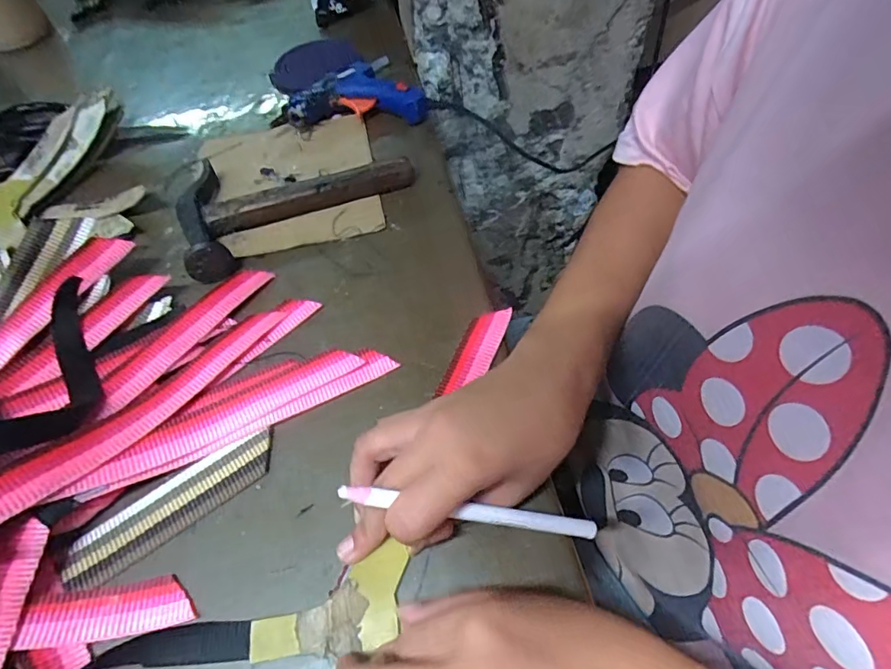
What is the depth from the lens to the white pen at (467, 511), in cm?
24.2
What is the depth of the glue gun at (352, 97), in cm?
46.7
